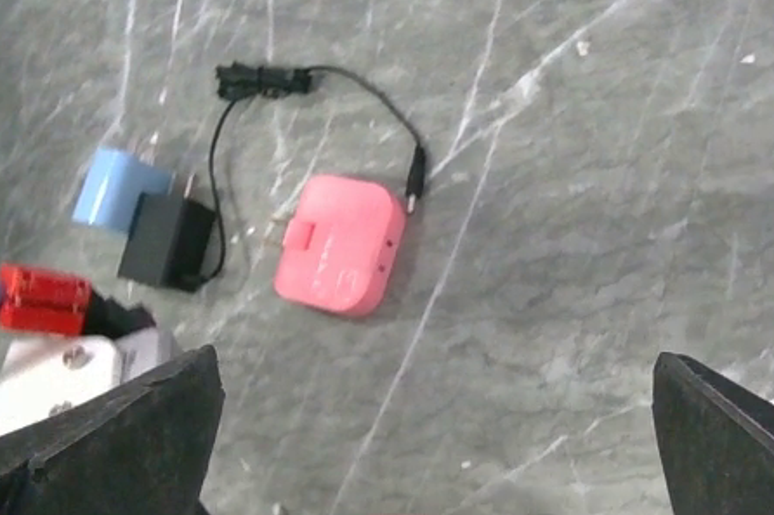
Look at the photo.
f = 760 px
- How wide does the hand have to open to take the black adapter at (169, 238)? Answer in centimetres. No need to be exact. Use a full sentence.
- The span of the black adapter at (169, 238) from edge to edge is 4 centimetres.
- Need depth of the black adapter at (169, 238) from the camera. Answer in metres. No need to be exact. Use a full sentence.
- The black adapter at (169, 238) sits 0.39 metres from the camera.
